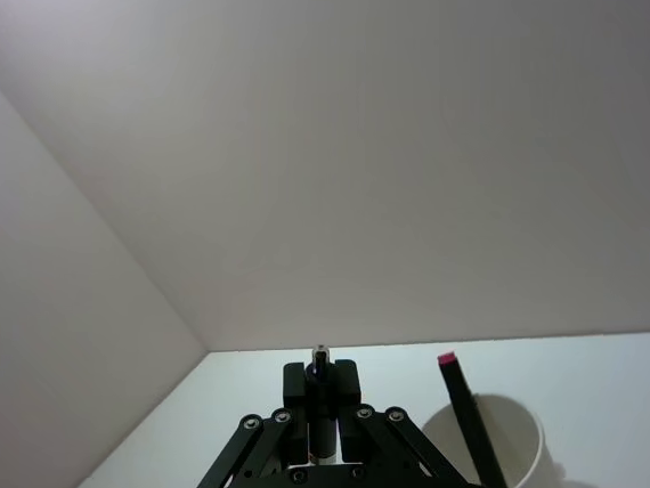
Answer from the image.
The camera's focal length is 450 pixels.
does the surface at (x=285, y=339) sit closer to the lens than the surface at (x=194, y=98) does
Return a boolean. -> false
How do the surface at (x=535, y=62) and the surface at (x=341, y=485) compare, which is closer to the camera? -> surface at (x=341, y=485)
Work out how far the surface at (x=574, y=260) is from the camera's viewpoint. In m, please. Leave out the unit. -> 0.427
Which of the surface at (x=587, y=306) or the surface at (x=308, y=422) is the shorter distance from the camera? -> surface at (x=308, y=422)
